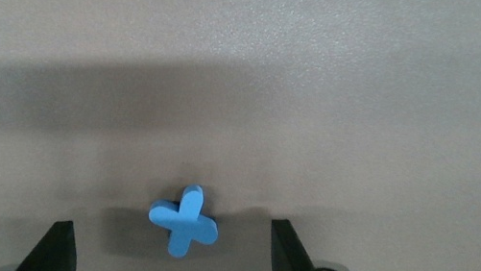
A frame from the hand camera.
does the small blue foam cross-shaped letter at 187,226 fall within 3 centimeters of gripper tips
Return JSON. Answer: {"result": true}
